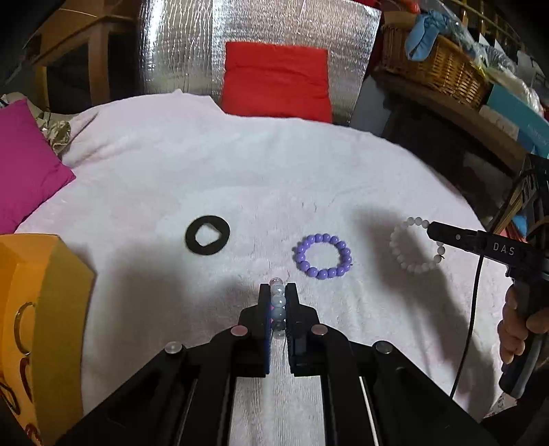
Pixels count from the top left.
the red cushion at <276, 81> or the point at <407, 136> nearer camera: the red cushion at <276, 81>
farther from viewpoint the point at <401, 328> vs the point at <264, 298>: the point at <401, 328>
